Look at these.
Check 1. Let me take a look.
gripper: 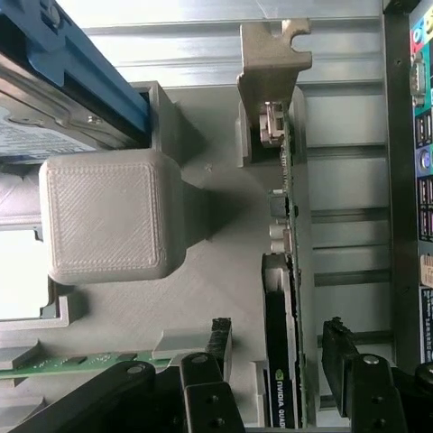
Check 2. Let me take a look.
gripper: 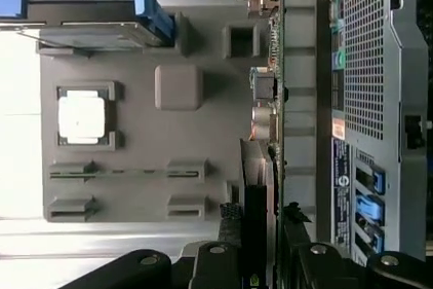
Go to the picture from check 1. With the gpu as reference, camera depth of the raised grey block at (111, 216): closer.
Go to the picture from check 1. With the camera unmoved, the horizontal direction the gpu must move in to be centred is left.
